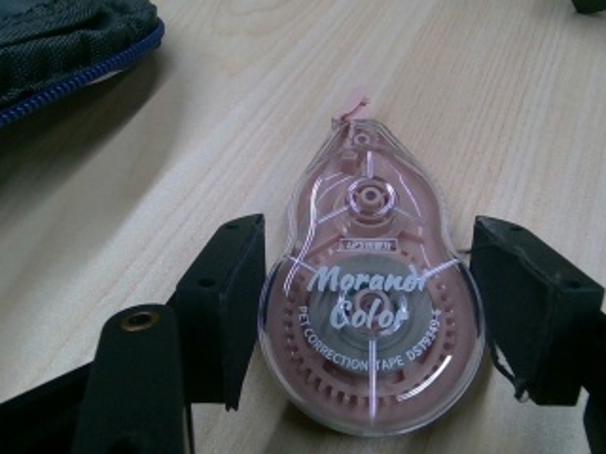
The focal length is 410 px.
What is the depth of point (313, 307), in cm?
7.8
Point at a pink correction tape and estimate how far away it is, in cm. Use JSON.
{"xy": [372, 318], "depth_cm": 7.6}
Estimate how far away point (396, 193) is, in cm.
9.1
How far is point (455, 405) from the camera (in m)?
0.10
